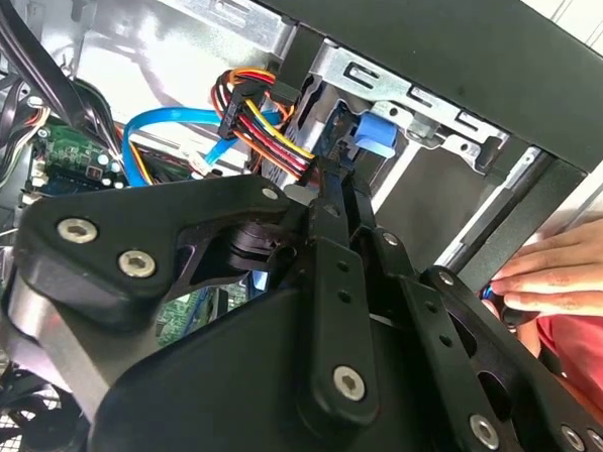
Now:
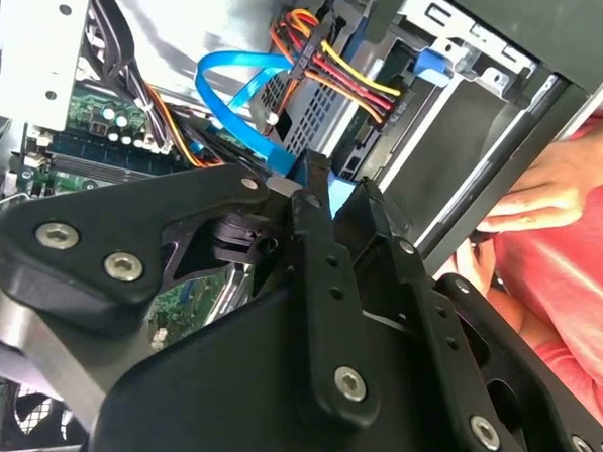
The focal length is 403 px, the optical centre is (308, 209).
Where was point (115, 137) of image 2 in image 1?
[108, 182]
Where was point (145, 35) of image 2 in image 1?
[145, 87]
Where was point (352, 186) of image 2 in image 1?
hidden
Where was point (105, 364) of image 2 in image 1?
on the gripper
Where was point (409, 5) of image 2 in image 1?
[324, 64]
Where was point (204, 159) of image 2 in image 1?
hidden
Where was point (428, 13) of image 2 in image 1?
[349, 74]
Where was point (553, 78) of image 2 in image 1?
[534, 150]
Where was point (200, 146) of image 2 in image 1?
hidden
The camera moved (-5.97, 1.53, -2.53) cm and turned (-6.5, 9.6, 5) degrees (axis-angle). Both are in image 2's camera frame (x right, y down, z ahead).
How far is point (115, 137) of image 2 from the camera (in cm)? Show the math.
Same point in image 1: (108, 182)
Lens distortion: small
Without the rotation = (108, 182) rotated by (6.5, -9.6, -5) degrees = (8, 153)
Shift in x = 8 - 115 = -107 px
Pixels from centre = 8 - 308 = -300 px
Depth = (focal length · move right - pixels from centre · move ahead) / shift = (403 · (-5.97) - (-300) · (-2.53)) / (-107) = (-2405.91 - 759) / (-107) = -3164.91 / (-107) = 29.6 cm
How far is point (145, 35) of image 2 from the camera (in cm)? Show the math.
Same point in image 1: (145, 87)
Lens distortion: small
Without the rotation = (145, 87) rotated by (6.5, -9.6, -5) degrees = (36, 41)
Shift in x = 36 - 145 = -109 px
Pixels from centre = 36 - 308 = -272 px
Depth = (focal length · move right - pixels from centre · move ahead) / shift = (403 · (-5.97) - (-272) · (-2.53)) / (-109) = (-2405.91 - 688.16) / (-109) = -3094.07 / (-109) = 28.4 cm
